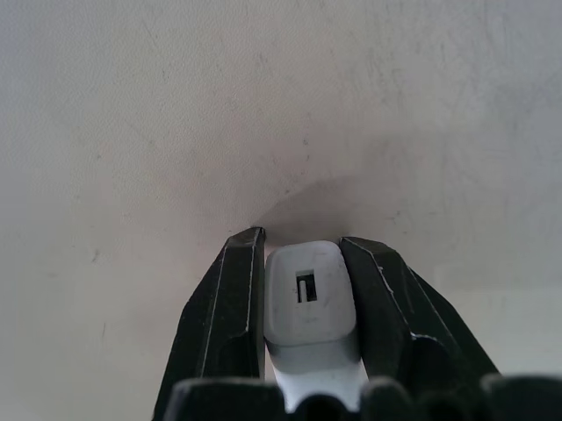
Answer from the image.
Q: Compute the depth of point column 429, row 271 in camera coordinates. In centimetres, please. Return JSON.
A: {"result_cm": 11.1}
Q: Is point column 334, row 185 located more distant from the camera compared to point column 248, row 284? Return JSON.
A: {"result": true}
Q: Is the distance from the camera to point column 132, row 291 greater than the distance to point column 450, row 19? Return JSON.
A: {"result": true}
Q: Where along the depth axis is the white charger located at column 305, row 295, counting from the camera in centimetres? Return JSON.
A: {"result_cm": 8.4}
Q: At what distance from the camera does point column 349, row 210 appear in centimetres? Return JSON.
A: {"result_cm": 10.3}
